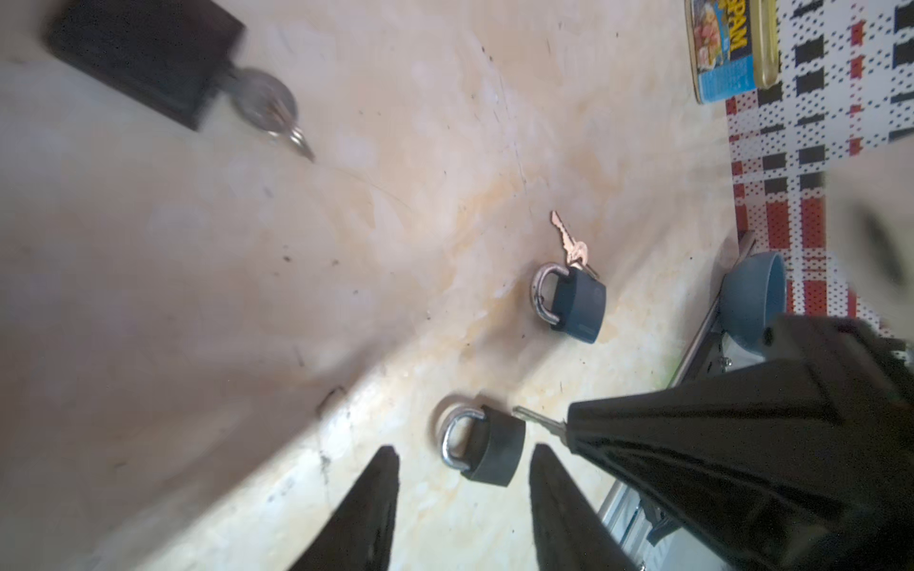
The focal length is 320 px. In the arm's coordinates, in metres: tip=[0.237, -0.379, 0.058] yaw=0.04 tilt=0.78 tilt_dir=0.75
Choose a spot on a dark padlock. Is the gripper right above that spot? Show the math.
Dark padlock: at (490, 458)
Where the gripper would land: (389, 415)
Gap right in the image ≈ 0.046 m
Gap up in the image ≈ -0.026 m
Image right, in the arm's axes = (cos(yaw), sin(yaw)) = (cos(0.04), sin(0.04)) = (0.999, 0.040)
Image up, in the arm's axes = (-sin(yaw), cos(yaw)) = (-0.040, 0.999)
Move = gap right · image right + gap up · image up = 0.046 · (0.999, 0.040) + (-0.026) · (-0.040, 0.999) = (0.047, -0.024) m
Goal = tip + move = (0.237, -0.379) + (0.047, -0.024) = (0.284, -0.403) m
Distance to move = √(0.047² + (-0.024)²) = 0.053 m
Lined up (within 0.02 m)? 0.053 ≥ 0.02, so no
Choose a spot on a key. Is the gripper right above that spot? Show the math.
Key: at (576, 248)
Where the gripper would land: (389, 415)
Gap right in the image ≈ 0.126 m
Gap up in the image ≈ 0.072 m
Image right, in the arm's axes = (cos(yaw), sin(yaw)) = (cos(0.04), sin(0.04)) = (0.999, 0.040)
Image up, in the arm's axes = (-sin(yaw), cos(yaw)) = (-0.040, 0.999)
Move = gap right · image right + gap up · image up = 0.126 · (0.999, 0.040) + 0.072 · (-0.040, 0.999) = (0.123, 0.077) m
Goal = tip + move = (0.237, -0.379) + (0.123, 0.077) = (0.360, -0.302) m
Distance to move = √(0.123² + 0.077²) = 0.145 m
Lined up (within 0.02 m)? 0.145 ≥ 0.02, so no
